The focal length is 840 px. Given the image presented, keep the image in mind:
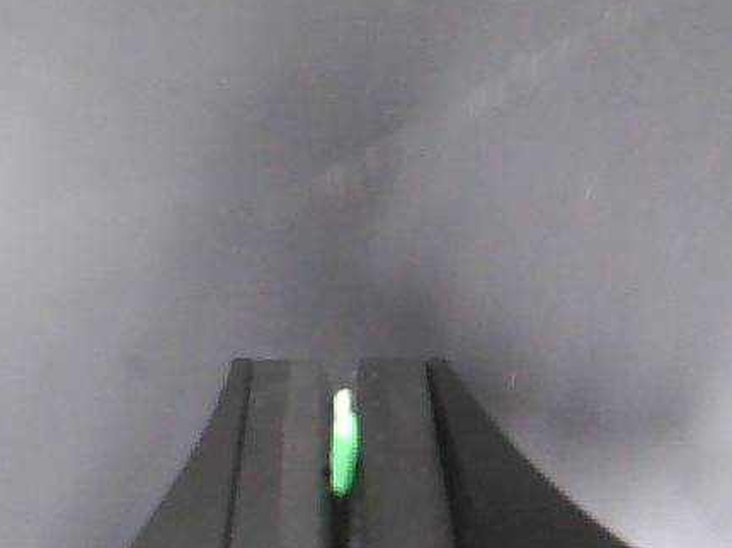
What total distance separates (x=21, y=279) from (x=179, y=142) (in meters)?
0.053

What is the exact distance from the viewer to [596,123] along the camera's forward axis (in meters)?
0.202

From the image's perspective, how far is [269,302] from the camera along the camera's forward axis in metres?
0.206

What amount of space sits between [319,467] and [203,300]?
123 mm

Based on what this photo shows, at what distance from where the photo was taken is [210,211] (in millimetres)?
210

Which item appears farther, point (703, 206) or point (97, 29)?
point (97, 29)

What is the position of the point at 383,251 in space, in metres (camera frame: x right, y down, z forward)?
(0.004, -0.006, 0.204)

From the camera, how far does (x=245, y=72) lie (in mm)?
213

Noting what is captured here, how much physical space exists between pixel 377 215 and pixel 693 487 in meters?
0.092

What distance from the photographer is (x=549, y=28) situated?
20.5 centimetres

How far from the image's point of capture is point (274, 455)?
9.3 centimetres

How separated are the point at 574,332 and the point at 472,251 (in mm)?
30

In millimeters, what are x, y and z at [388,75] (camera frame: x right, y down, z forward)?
(6, -50, 208)

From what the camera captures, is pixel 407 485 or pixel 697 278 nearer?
pixel 407 485

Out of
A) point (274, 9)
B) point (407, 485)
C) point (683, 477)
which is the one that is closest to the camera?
point (407, 485)

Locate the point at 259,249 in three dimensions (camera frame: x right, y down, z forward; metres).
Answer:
(-0.026, -0.006, 0.207)

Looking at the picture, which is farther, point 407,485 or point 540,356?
point 540,356

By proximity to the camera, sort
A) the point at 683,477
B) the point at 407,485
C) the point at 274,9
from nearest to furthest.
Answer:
the point at 407,485
the point at 683,477
the point at 274,9

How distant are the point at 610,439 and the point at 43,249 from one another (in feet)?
0.475

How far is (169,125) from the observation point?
8.42 inches

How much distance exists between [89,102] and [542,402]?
0.136 metres

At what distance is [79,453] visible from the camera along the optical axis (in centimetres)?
20.7

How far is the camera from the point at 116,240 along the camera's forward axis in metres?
0.212
